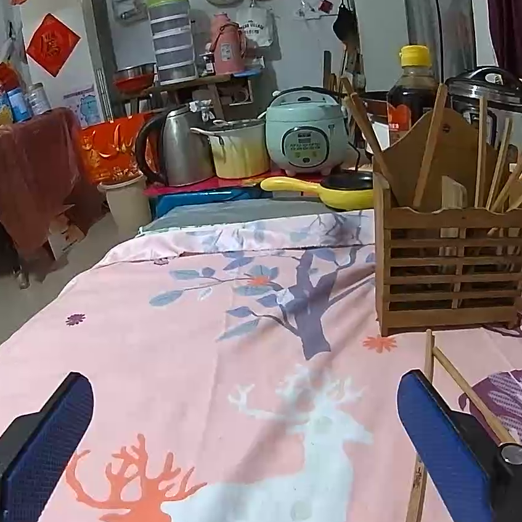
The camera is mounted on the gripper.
**Question:** If the rice cooker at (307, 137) were moved to the other side of the kettle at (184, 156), which way would it travel in the picture, left or right?
**Answer:** Left

**Question:** After a horizontal mirror of the image, is the rice cooker found to the left or right of the kettle?
**Answer:** Left

